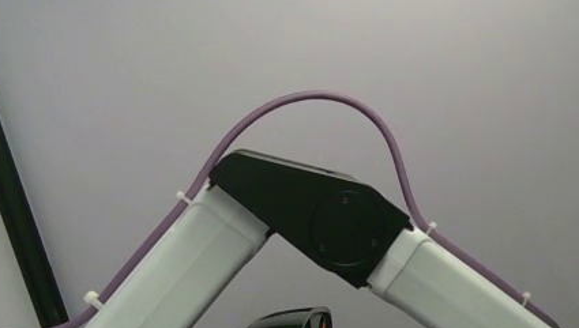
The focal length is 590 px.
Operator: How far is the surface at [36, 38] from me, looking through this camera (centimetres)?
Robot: Approx. 94.1 cm.
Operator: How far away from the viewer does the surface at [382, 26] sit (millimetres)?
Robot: Approx. 776 mm.
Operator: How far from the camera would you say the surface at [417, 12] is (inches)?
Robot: Approx. 29.8 in.
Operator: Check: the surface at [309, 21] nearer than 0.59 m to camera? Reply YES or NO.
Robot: NO.
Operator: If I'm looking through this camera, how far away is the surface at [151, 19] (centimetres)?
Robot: Approx. 87.8 cm.
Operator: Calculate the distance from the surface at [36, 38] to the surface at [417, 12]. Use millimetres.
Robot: Approx. 566 mm.
